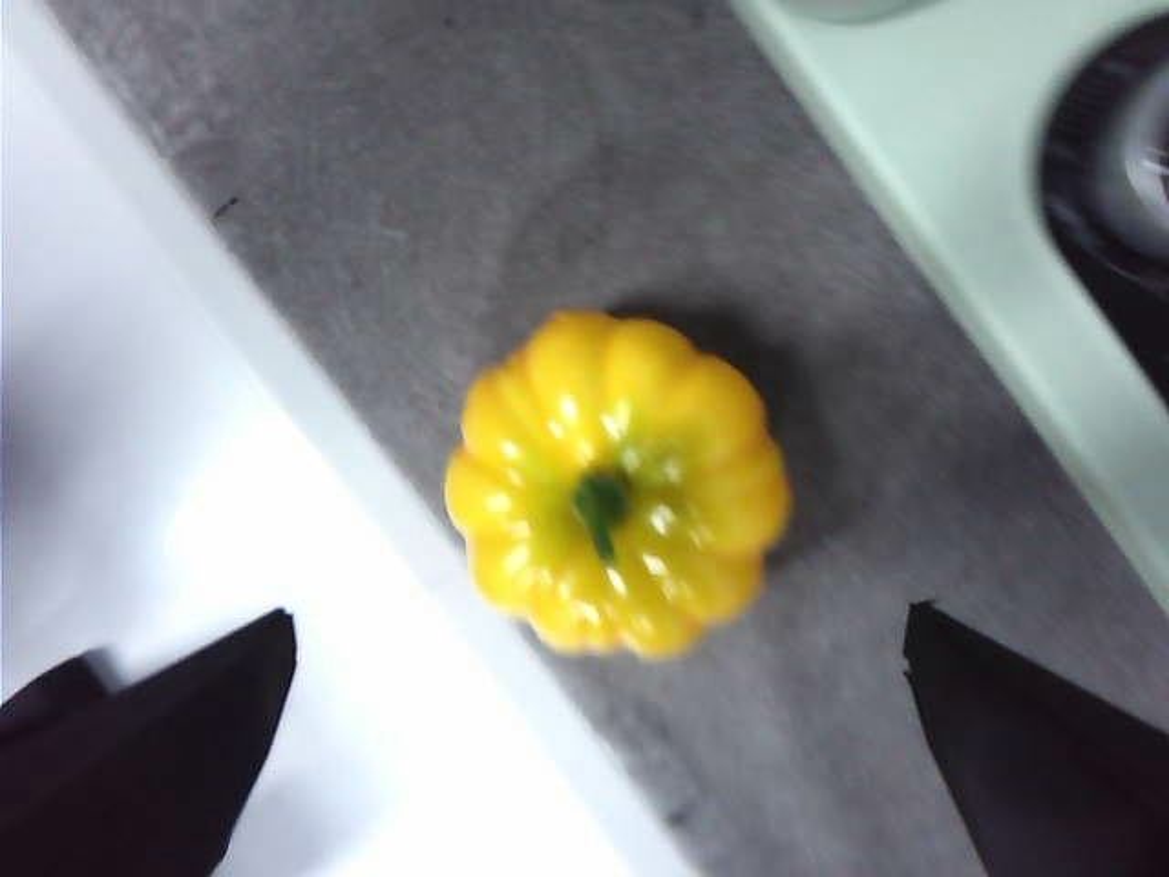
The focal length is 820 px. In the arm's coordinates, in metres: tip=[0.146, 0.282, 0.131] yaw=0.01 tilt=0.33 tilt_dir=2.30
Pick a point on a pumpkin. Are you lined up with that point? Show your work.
Pumpkin: pixel (620, 483)
Spot straight below the gripper: (658, 545)
Error right in the image ~ -0.009 m
Error up in the image ~ 0.013 m
Image right, in the arm's axes = (cos(yaw), sin(yaw)) = (cos(0.01), sin(0.01)) = (1.000, 0.010)
Image up, in the arm's axes = (-sin(yaw), cos(yaw)) = (-0.010, 1.000)
Move = error right * image right + error up * image up = -0.009 * (1.000, 0.010) + 0.013 * (-0.010, 1.000) = (-0.009, 0.013) m
New position = tip + move = (0.146, 0.282) + (-0.009, 0.013) = (0.137, 0.295) m
Length of the move = sqrt((-0.009)**2 + 0.013**2) = 0.016 m
Lined up (within 0.02 m)? 0.016 < 0.02, so yes
